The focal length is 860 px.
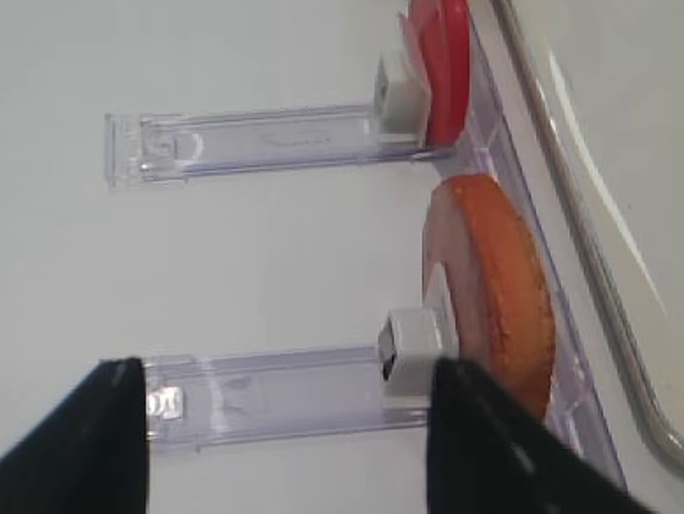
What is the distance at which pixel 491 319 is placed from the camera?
26.6cm

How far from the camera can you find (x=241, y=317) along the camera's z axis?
362 mm

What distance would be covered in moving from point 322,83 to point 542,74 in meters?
0.108

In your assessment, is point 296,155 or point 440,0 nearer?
point 440,0

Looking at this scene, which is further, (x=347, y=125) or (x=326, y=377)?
(x=347, y=125)

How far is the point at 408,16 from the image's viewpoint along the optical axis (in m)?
0.412

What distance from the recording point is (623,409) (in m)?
0.337

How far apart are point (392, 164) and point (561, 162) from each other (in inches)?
2.95

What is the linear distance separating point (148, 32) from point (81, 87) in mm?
49

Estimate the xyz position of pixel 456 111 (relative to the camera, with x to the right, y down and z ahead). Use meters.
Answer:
(0.049, -0.062, 0.371)

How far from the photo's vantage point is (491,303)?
26.5 centimetres

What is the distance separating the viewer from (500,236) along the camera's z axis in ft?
0.898

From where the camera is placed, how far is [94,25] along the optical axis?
45.3cm

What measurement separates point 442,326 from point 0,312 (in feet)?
0.621

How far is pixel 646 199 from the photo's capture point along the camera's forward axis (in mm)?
389

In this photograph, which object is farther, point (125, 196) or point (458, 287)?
point (125, 196)

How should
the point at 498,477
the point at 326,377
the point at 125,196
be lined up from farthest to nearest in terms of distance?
the point at 125,196, the point at 326,377, the point at 498,477

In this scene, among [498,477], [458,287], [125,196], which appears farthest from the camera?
[125,196]

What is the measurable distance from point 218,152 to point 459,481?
0.321 m

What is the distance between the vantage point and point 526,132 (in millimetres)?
405

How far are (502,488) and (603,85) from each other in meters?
0.367

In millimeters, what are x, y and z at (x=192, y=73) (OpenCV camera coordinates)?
(-77, -95, 436)

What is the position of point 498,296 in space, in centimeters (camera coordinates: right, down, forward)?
(4.7, 1.2, 26.4)
